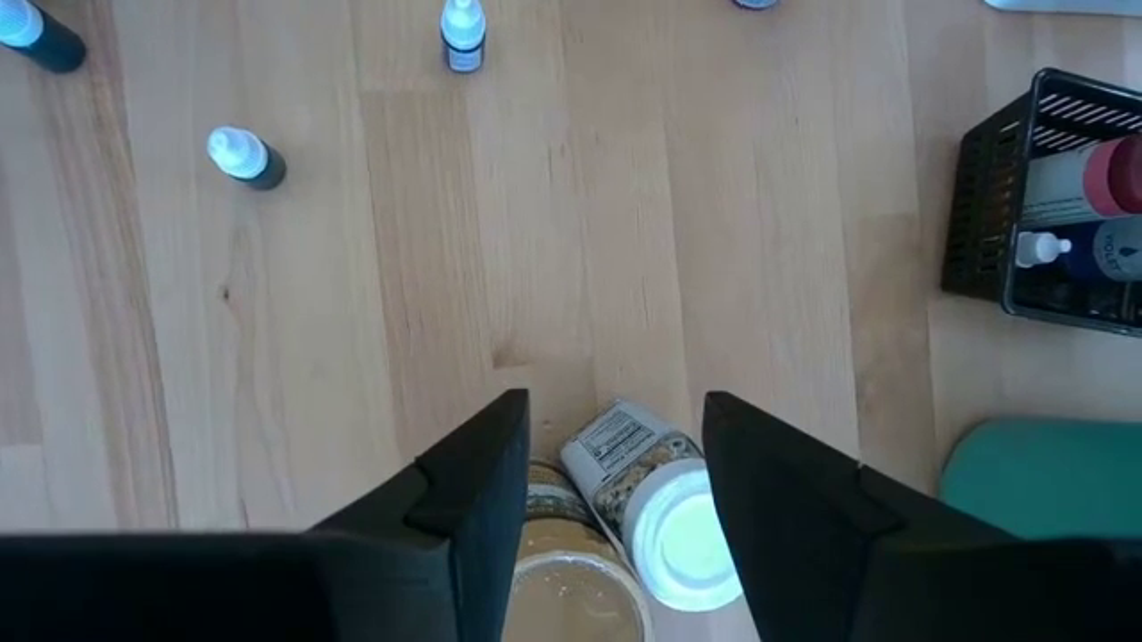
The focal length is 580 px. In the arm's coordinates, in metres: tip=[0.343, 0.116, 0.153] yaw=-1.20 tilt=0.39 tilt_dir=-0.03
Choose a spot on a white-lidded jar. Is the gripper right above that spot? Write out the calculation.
White-lidded jar: pixel (632, 457)
Spot straight below the gripper: (535, 354)
Offset right in the image ≈ 0.029 m
Offset up in the image ≈ -0.033 m
Image right, in the arm's axes = (cos(yaw), sin(yaw)) = (cos(-1.20), sin(-1.20)) = (0.362, -0.932)
Image up, in the arm's axes = (-sin(yaw), cos(yaw)) = (0.932, 0.362)
Move = offset right × image right + offset up × image up = 0.029 × (0.362, -0.932) + (-0.033) × (0.932, 0.362) = (-0.020, -0.039) m
Target = tip + move = (0.343, 0.116) + (-0.020, -0.039) = (0.323, 0.077) m
Distance to move = √((-0.020)² + (-0.039)²) = 0.044 m
Lined up (within 0.02 m)? 0.044 ≥ 0.02, so no
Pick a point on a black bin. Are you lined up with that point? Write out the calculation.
Black bin: pixel (1076, 113)
Spot straight below the gripper: (535, 354)
Offset right in the image ≈ 0.261 m
Offset up in the image ≈ 0.119 m
Image right, in the arm's axes = (cos(yaw), sin(yaw)) = (cos(-1.20), sin(-1.20)) = (0.362, -0.932)
Image up, in the arm's axes = (-sin(yaw), cos(yaw)) = (0.932, 0.362)
Move = offset right × image right + offset up × image up = 0.261 × (0.362, -0.932) + 0.119 × (0.932, 0.362) = (0.205, -0.200) m
Target = tip + move = (0.343, 0.116) + (0.205, -0.200) = (0.548, -0.084) m
Distance to move = √(0.205² + (-0.200)²) = 0.286 m
Lined up (within 0.02 m)? 0.286 ≥ 0.02, so no
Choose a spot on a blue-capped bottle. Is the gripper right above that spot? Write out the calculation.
Blue-capped bottle: pixel (466, 65)
Spot straight below the gripper: (535, 354)
Offset right in the image ≈ -0.033 m
Offset up in the image ≈ 0.129 m
Image right, in the arm's axes = (cos(yaw), sin(yaw)) = (cos(-1.20), sin(-1.20)) = (0.362, -0.932)
Image up, in the arm's axes = (-sin(yaw), cos(yaw)) = (0.932, 0.362)
Move = offset right × image right + offset up × image up = -0.033 × (0.362, -0.932) + 0.129 × (0.932, 0.362) = (0.108, 0.077) m
Target = tip + move = (0.343, 0.116) + (0.108, 0.077) = (0.451, 0.193) m
Distance to move = √(0.108² + 0.077²) = 0.133 m
Lined up (within 0.02 m)? 0.133 ≥ 0.02, so no
